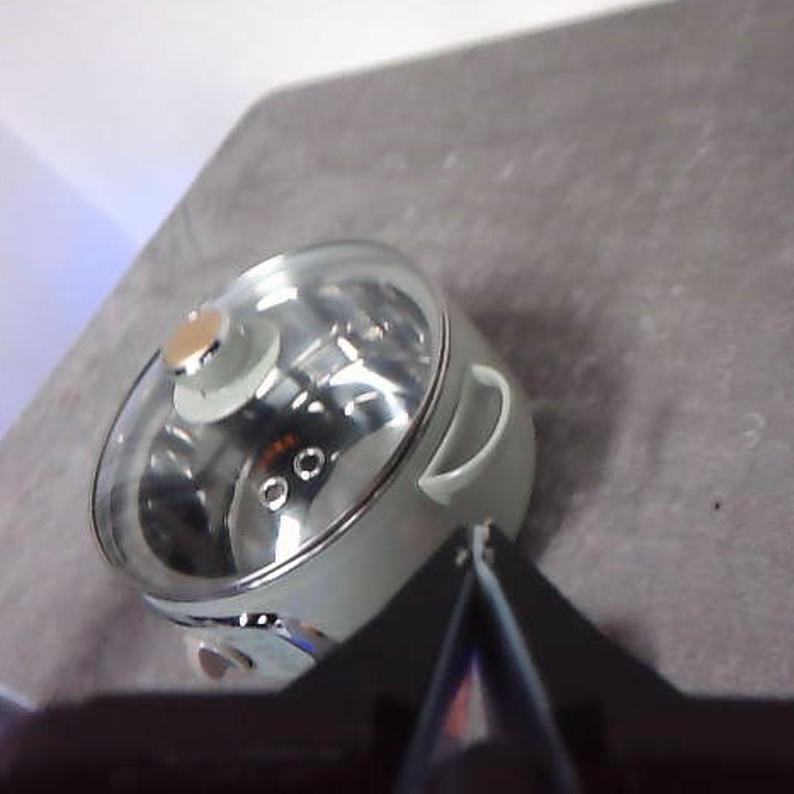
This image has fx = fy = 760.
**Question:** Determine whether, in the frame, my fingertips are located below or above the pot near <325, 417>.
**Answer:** below

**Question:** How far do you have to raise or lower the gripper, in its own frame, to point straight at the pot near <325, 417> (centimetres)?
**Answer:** down by 13.7 centimetres

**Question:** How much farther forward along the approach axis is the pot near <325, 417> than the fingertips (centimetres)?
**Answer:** 38.5 centimetres

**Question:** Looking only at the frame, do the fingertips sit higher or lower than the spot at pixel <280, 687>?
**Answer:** higher

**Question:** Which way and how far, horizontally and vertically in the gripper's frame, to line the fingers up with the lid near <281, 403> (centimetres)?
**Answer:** left by 13.3 centimetres, then down by 12.0 centimetres

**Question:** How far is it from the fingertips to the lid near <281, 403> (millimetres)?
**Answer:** 410 millimetres

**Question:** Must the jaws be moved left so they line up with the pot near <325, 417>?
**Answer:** yes

